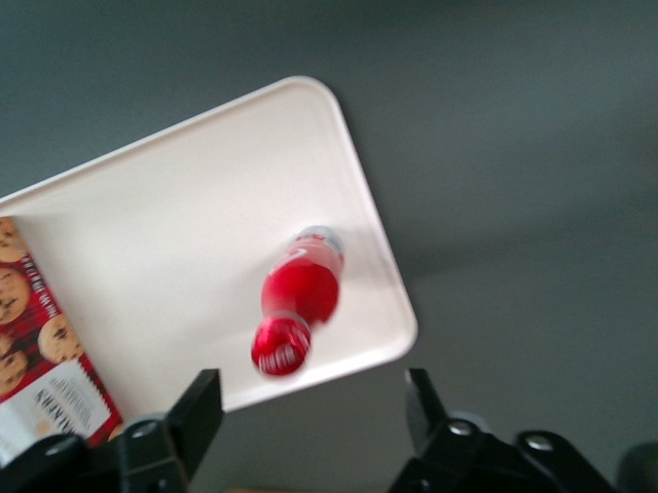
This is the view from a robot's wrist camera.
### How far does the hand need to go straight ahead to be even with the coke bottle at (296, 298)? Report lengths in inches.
Roughly 3 in.

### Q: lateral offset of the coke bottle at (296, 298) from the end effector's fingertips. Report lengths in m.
I'd say 0.01 m left.

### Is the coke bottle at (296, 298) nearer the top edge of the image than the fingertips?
Yes.

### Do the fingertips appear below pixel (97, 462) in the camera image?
No.

